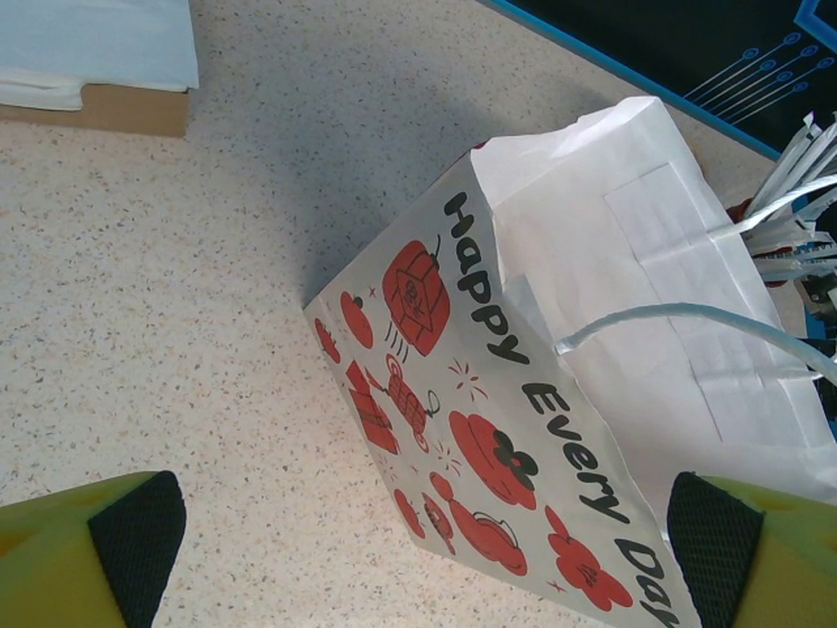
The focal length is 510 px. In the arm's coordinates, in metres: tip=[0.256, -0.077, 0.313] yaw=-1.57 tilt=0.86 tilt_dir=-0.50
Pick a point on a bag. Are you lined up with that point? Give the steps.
Bag: pixel (437, 334)
Going straight down, the gripper lands at: (217, 458)
Offset right in the picture ≈ 0.064 m
Offset up in the picture ≈ 0.059 m
Picture right, in the arm's axes = (cos(yaw), sin(yaw)) = (cos(-1.57), sin(-1.57)) = (0.001, -1.000)
Picture up, in the arm's axes = (-sin(yaw), cos(yaw)) = (1.000, 0.001)
Move = offset right × picture right + offset up × picture up = 0.064 × (0.001, -1.000) + 0.059 × (1.000, 0.001) = (0.059, -0.064) m
Target = tip + move = (0.256, -0.077) + (0.059, -0.064) = (0.315, -0.141) m
Length of the move = √(0.059² + (-0.064)²) = 0.087 m
Lined up (within 0.02 m)? 0.087 ≥ 0.02, so no
